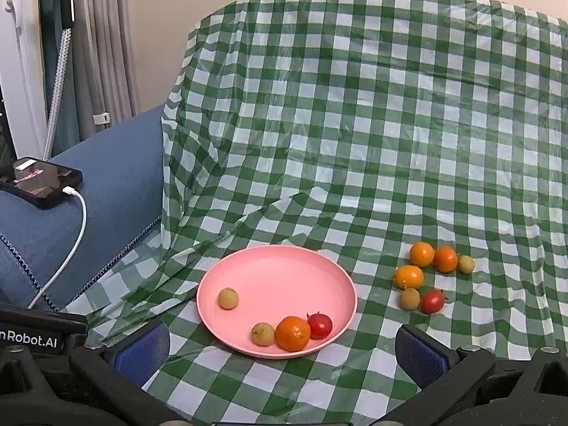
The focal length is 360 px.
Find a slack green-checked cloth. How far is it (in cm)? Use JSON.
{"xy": [383, 135], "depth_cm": 68.3}
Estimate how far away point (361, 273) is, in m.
0.51
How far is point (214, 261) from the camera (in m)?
0.53
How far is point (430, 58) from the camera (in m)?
0.63
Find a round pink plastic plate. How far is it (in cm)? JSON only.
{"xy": [283, 275], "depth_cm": 49.2}
